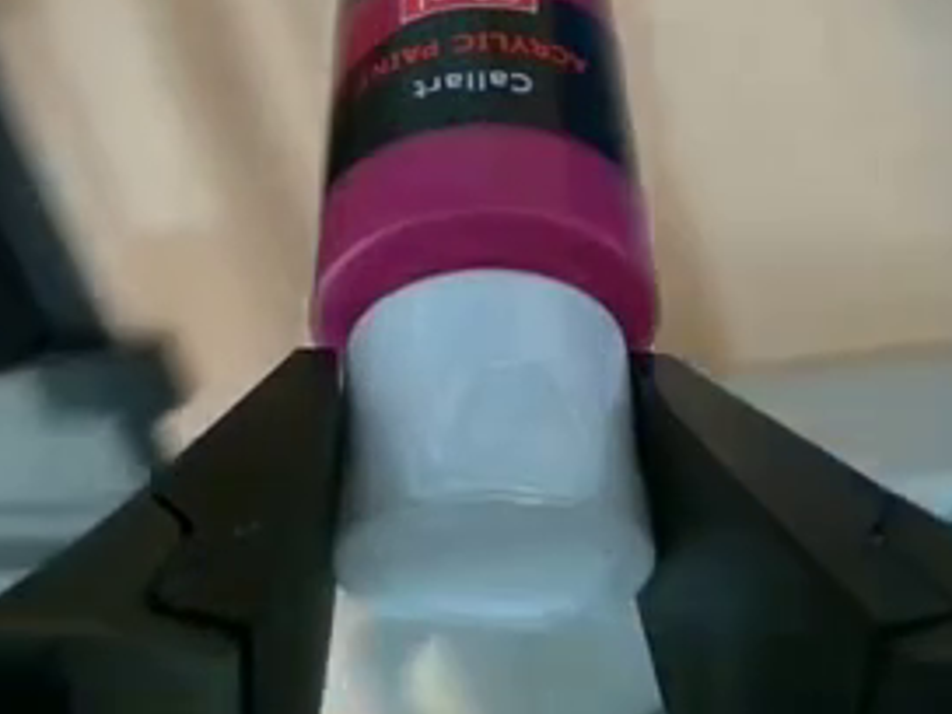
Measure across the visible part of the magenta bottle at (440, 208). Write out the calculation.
Physical span: about 3.0 cm
Edges: (323, 208), (642, 208)
Apparent span = 642 - 323 = 319 px
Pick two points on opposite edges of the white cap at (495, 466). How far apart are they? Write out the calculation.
Physical span: about 3.0 cm
Edges: (495, 271), (495, 621)
Apparent span = 621 - 271 = 350 px
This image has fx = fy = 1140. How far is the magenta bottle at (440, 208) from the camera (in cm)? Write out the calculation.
Depth = focal length * physical span / apparent span = 1140 * 3.0 / 319 = 10.7 cm
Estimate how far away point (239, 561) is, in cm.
6.6
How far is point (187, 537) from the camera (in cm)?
6.8
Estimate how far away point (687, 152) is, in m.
0.276
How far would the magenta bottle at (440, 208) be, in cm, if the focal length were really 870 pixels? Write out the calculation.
Depth = focal length * physical span / apparent span = 870 * 3.0 / 319 = 8.2 cm
